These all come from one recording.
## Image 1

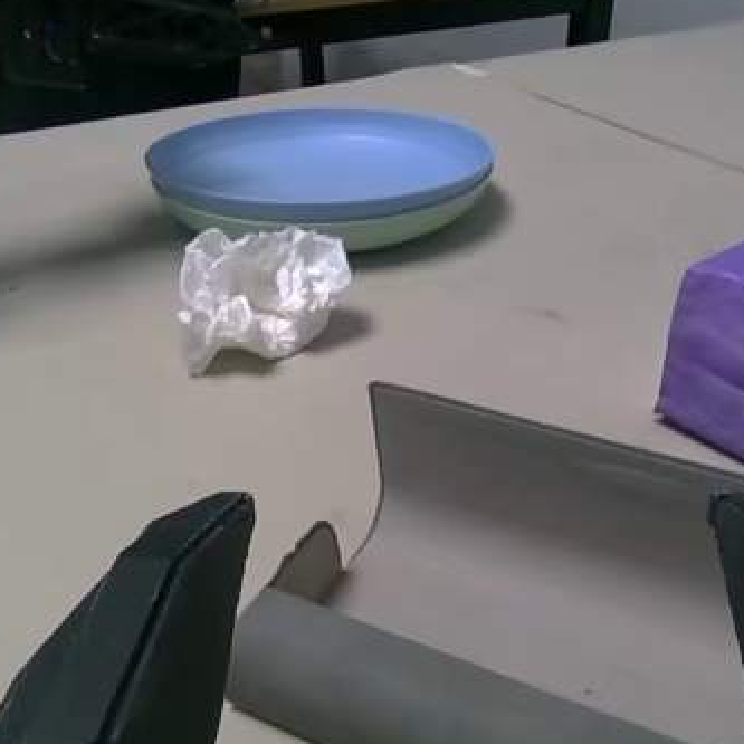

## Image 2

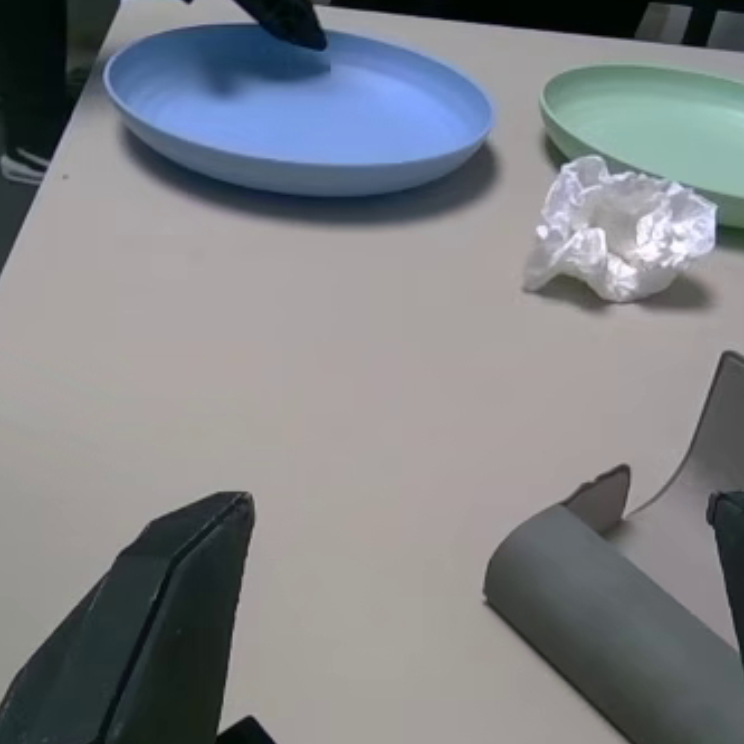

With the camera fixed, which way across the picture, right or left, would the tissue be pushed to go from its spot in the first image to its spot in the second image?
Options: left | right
right
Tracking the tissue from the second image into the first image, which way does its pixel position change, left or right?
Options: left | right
left
